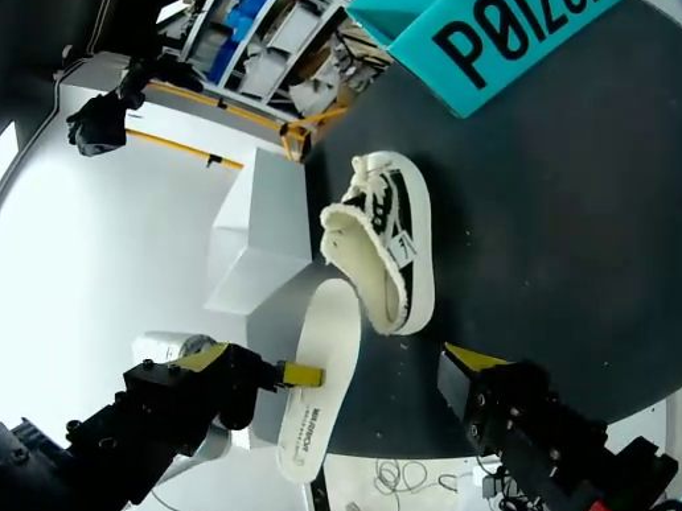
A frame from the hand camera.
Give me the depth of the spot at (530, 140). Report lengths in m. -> 0.24 m
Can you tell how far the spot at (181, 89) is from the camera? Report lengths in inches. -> 62 in
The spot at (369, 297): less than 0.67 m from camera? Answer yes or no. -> yes
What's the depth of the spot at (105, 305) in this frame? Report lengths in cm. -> 111 cm
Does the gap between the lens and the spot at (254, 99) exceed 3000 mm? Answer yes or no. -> no
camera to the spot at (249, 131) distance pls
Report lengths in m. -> 2.08 m
